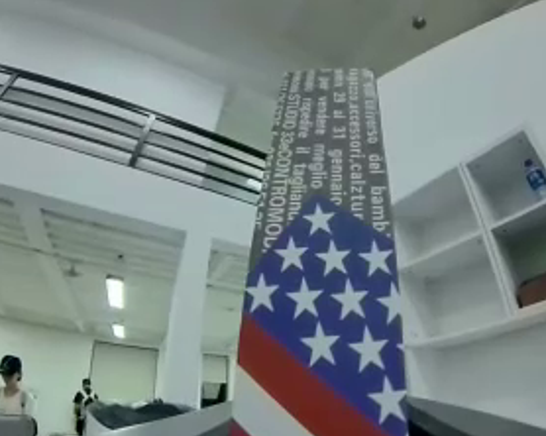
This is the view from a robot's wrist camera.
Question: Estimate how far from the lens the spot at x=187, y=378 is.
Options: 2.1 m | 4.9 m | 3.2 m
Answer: 2.1 m

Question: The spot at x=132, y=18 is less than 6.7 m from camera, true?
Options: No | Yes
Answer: Yes

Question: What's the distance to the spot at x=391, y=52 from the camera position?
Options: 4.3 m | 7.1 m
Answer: 4.3 m

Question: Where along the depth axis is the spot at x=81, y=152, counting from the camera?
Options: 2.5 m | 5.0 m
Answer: 2.5 m

